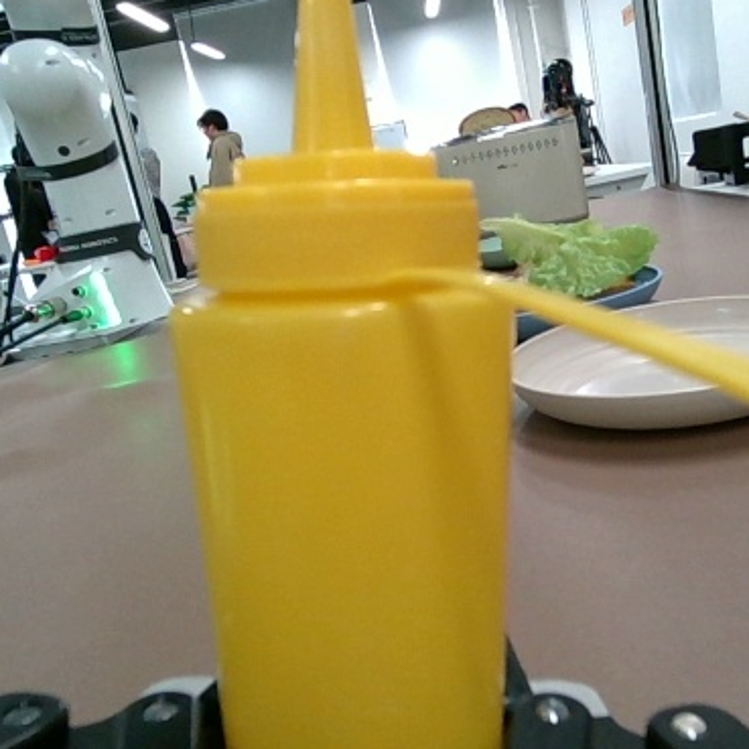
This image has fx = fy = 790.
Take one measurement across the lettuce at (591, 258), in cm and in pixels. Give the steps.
Real size ≈ 13.4 cm
Opposite edges: (507, 256), (649, 260)
Apparent size = √((649 - 507)² + (260 - 256)²) = 142 px
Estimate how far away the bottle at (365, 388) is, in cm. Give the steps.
Real size ≈ 3.9 cm
Opposite edges: (181, 388), (508, 388)
Apparent size = 508 - 181 = 327 px
Depth = focal length · real size / apparent size = 790 · 3.9 / 327 = 9.4 cm
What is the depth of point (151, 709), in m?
0.116
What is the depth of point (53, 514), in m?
0.442
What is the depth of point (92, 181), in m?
1.076
